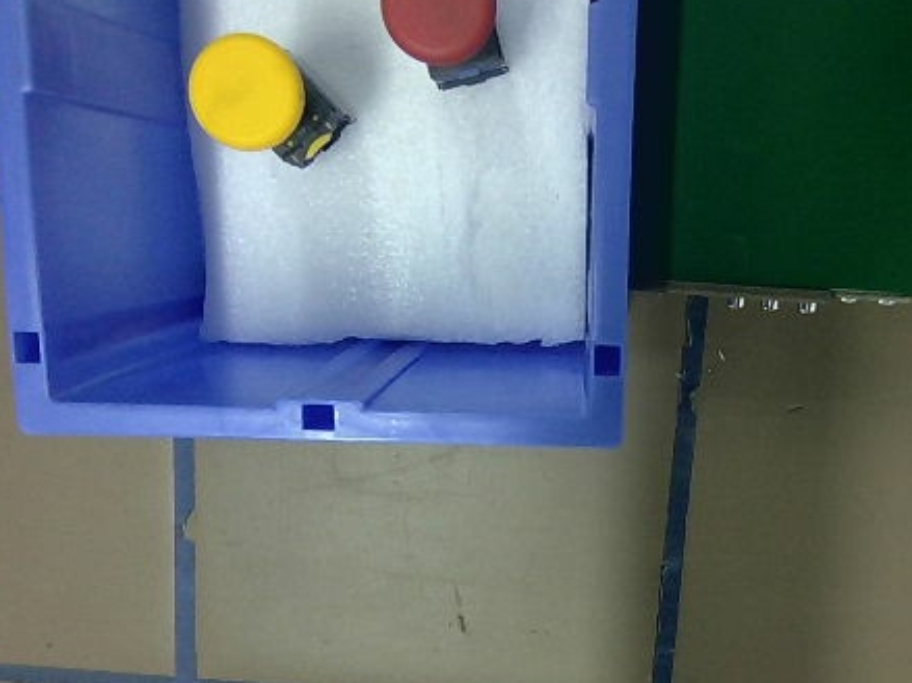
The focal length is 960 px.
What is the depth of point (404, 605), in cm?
48.2
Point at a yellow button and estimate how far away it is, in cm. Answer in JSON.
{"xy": [246, 90], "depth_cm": 32.5}
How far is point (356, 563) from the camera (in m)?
0.477
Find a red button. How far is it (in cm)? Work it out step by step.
Pixel: (435, 3)
Edge pixels: (381, 6), (495, 6)
Apparent size = 495 - 381 = 114 px
Physical size ≈ 3.8 cm
Distance = focal length × physical size / apparent size = 960 × 3.8 / 114 = 32.0 cm
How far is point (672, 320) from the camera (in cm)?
45.1
